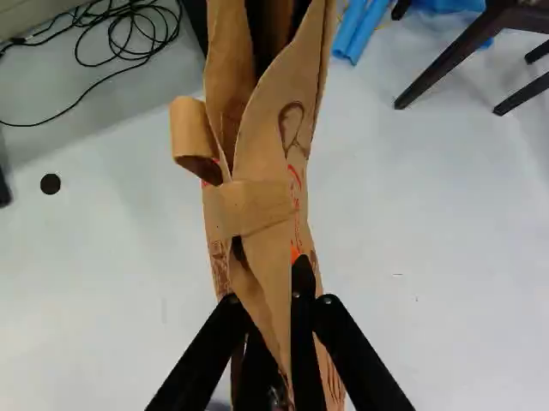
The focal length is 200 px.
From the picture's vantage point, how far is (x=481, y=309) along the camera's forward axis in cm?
73.9

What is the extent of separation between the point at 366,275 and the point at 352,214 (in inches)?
8.71

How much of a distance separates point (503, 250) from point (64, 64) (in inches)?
70.87

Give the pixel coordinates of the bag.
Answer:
(264, 205)

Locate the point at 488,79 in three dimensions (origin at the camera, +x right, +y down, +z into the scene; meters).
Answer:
(0.839, -0.552, 0.803)

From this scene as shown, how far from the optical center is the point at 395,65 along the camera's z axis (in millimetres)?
784

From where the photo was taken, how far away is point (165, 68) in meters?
0.745

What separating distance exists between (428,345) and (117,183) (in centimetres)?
123.9

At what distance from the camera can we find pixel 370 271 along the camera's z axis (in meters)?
0.730

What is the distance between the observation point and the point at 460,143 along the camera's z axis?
0.778 meters

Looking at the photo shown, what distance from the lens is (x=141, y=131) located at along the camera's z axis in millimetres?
726

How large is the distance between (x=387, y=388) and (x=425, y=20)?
1.246m

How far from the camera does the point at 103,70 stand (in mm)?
735

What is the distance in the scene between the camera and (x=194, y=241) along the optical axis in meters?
0.709

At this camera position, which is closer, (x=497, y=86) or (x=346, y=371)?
(x=346, y=371)

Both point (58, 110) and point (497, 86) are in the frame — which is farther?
point (497, 86)

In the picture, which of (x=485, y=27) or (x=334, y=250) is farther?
(x=334, y=250)

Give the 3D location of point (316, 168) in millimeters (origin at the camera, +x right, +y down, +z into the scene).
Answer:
(121, -166, 744)
